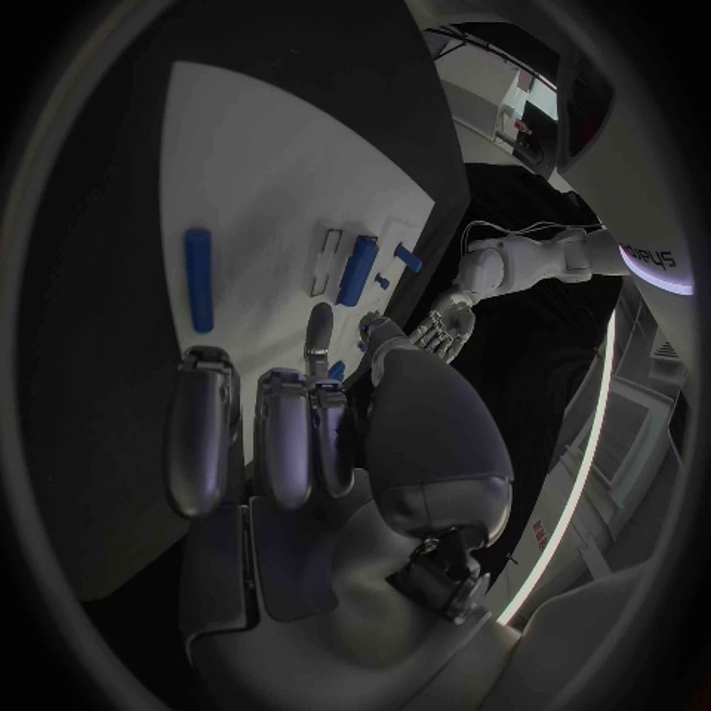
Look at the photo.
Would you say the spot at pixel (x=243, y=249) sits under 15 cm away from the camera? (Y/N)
Y

